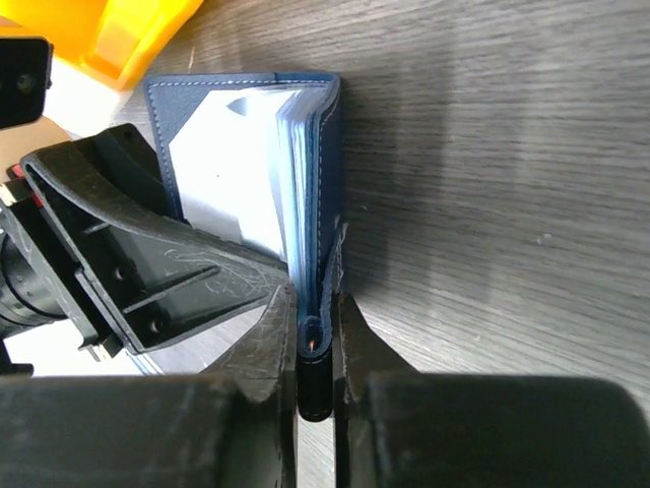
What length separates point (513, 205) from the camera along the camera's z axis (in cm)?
13.1

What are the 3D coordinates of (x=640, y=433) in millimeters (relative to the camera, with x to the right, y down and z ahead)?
(23, 14, 32)

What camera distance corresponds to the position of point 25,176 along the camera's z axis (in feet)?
0.588

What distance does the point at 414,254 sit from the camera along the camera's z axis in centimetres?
16.8

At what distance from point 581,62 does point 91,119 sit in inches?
12.44

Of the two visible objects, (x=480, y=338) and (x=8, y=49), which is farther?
(x=8, y=49)

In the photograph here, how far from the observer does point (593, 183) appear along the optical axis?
0.111m

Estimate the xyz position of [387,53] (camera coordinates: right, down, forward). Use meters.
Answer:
(0.021, -0.064, 0.147)

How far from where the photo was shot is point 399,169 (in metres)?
0.160

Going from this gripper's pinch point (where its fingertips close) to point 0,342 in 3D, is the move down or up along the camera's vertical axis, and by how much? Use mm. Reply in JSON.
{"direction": "down", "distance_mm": 42}

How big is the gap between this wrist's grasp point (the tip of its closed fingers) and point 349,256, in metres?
0.053

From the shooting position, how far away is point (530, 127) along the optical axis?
119 mm

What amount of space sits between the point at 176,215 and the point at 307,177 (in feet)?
0.373

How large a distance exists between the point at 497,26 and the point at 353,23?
0.179 ft

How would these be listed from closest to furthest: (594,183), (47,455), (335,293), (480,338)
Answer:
(47,455) < (594,183) < (335,293) < (480,338)

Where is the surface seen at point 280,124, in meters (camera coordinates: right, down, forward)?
(-0.011, -0.030, 0.112)

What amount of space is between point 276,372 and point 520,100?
97 mm

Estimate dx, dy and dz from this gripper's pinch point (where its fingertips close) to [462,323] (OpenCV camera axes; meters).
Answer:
(0.053, 0.012, 0.012)

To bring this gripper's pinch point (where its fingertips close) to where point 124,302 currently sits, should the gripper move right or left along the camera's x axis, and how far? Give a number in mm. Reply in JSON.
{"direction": "left", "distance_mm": 88}

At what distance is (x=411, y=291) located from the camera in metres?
0.176

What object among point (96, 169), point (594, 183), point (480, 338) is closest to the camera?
point (594, 183)

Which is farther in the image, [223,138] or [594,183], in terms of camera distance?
[223,138]

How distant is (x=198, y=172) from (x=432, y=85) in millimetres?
104

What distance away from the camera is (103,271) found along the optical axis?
0.193 m

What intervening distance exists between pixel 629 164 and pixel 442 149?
0.053 metres

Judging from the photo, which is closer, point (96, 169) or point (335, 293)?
point (335, 293)

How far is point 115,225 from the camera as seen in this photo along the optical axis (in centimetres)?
18.0
